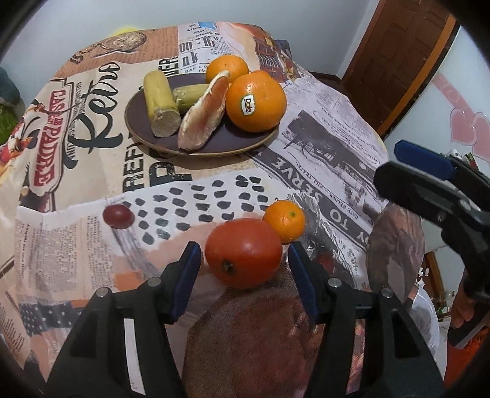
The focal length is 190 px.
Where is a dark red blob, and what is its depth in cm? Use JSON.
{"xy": [116, 216], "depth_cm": 12.7}
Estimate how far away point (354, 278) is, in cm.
14.7
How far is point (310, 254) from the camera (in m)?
0.155
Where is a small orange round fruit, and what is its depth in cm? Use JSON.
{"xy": [284, 216], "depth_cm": 13.8}
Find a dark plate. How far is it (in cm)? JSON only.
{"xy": [227, 140], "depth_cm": 19.5}
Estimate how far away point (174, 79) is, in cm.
22.9
